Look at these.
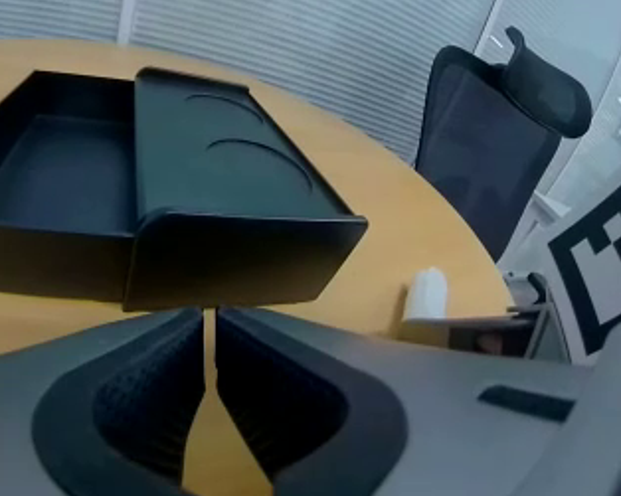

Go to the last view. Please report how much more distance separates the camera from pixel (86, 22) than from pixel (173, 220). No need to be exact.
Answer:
339 mm.
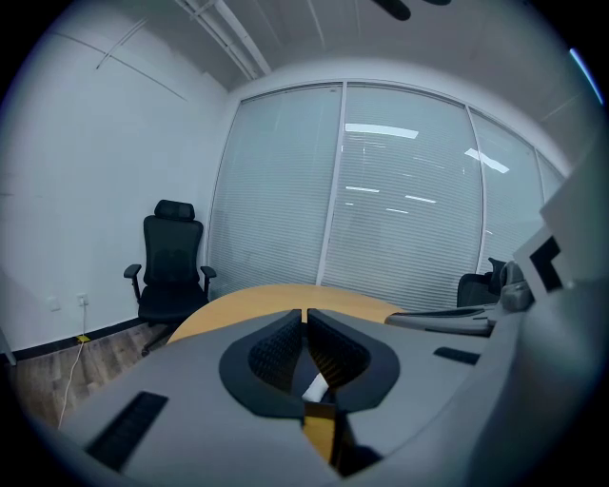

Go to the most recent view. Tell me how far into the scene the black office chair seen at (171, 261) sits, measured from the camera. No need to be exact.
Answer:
871 mm.
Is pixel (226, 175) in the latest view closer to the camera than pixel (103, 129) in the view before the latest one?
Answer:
Nope.
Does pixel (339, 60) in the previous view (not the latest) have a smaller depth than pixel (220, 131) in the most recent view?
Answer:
Yep.
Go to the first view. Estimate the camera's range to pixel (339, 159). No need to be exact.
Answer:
480 mm.
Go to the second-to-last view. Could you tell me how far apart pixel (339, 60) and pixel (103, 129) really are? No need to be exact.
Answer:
746 mm.
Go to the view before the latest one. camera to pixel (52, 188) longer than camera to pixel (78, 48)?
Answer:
Nope.
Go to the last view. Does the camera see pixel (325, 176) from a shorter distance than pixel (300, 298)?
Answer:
Nope.
